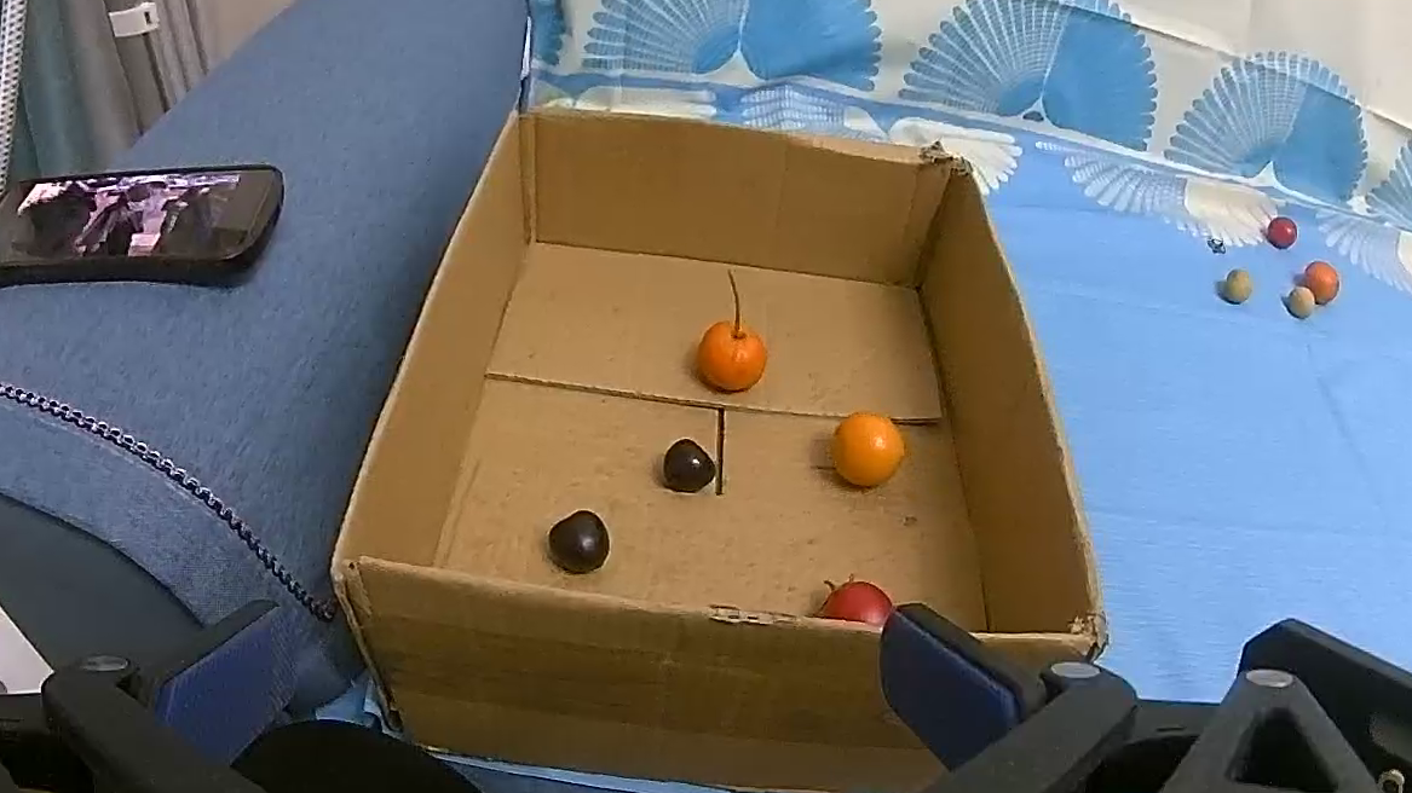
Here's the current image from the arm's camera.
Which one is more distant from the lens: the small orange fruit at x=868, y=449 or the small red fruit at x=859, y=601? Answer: small orange fruit
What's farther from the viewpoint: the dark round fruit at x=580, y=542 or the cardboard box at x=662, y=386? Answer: cardboard box
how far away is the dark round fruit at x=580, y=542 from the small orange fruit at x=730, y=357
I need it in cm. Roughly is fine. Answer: 14
